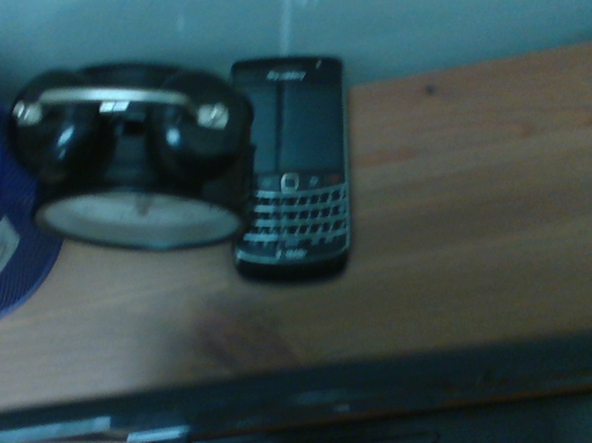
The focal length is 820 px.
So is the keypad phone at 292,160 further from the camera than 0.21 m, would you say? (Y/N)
Y

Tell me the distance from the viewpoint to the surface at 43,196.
around 0.320 m

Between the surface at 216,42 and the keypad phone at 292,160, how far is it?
around 0.071 m

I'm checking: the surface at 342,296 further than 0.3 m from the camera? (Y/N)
Y

